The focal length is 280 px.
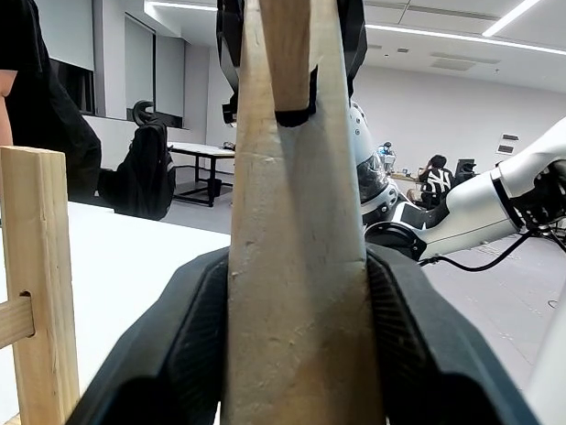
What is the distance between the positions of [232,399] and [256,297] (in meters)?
0.025

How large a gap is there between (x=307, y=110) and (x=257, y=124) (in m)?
0.016

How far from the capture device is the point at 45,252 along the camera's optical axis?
0.585 feet

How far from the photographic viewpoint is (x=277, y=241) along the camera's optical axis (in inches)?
3.00

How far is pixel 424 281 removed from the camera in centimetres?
6.4

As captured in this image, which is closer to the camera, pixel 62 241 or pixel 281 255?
pixel 281 255

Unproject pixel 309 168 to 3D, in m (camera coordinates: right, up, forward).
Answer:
(0.008, 0.013, 0.082)

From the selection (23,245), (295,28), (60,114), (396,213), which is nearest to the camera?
(295,28)

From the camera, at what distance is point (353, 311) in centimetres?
6.9

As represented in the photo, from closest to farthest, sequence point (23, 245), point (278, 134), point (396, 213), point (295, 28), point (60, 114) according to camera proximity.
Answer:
point (295, 28)
point (278, 134)
point (23, 245)
point (396, 213)
point (60, 114)

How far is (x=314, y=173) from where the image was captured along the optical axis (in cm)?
8.1

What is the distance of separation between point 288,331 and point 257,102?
0.069 meters

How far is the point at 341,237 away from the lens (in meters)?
0.076

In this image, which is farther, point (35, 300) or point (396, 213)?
point (396, 213)

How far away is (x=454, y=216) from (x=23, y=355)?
42.2 cm

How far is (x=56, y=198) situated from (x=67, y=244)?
0.102ft

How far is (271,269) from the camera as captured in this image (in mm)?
74

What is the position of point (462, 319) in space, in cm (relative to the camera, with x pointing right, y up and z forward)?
(3.6, -2.2, 5.4)

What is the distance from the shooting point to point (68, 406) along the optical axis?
0.184 metres

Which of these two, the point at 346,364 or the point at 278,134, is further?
the point at 278,134

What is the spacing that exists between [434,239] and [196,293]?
1.164 feet

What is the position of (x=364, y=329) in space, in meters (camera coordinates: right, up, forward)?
(0.021, -0.030, 0.068)

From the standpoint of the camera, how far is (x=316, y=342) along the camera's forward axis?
2.65 inches
